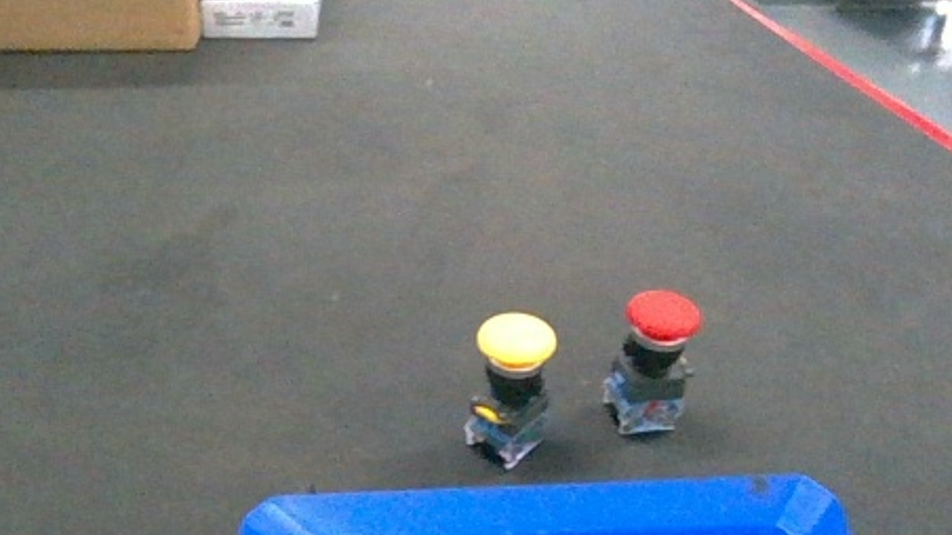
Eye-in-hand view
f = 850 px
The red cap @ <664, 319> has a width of 0.038 m.
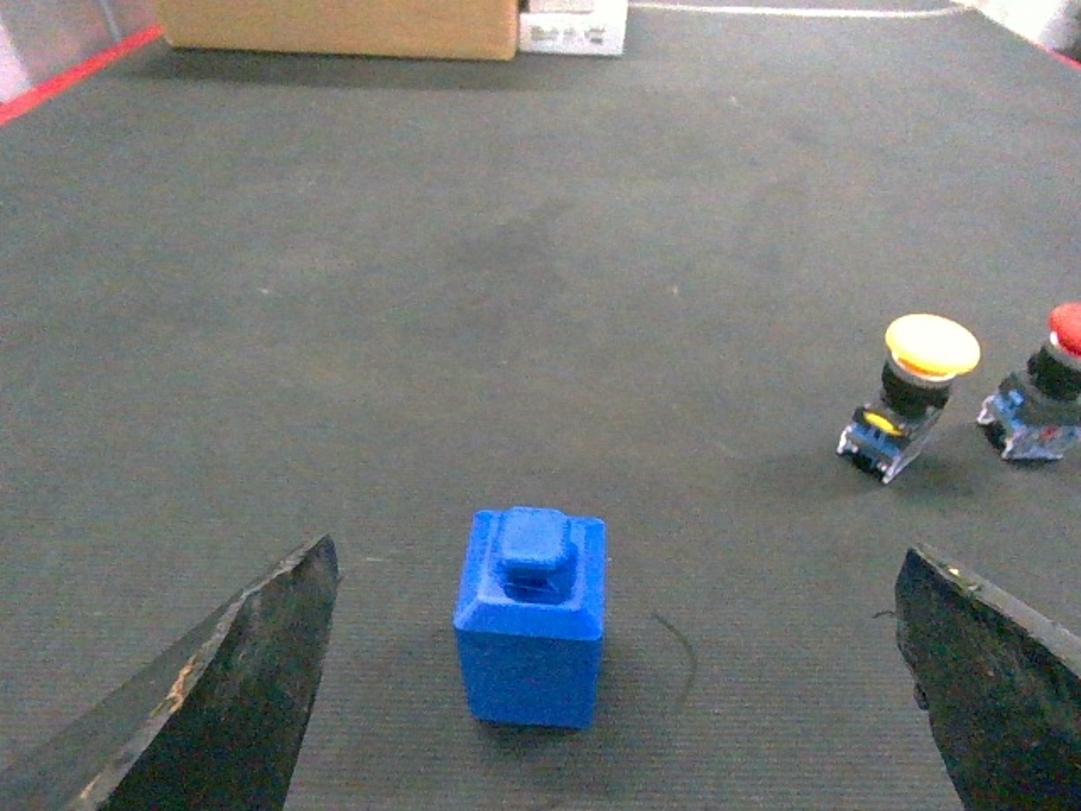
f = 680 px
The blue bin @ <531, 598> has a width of 0.045 m.
